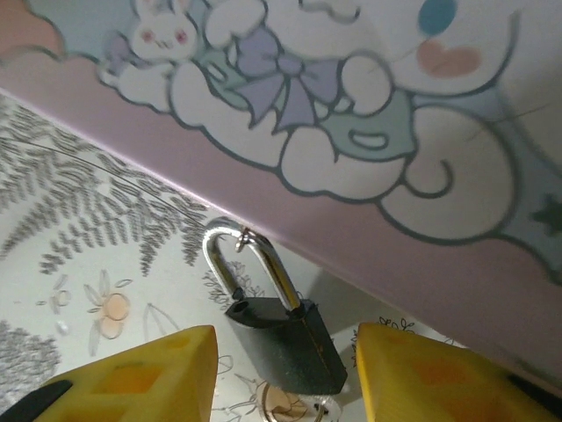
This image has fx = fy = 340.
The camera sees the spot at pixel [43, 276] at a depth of 6 in.
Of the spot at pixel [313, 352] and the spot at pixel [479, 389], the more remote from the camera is the spot at pixel [313, 352].
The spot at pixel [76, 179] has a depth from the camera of 6 in.
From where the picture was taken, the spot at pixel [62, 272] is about 6 in away.
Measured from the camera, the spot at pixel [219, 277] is 5 in away.
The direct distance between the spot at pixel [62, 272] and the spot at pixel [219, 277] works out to 3 in.
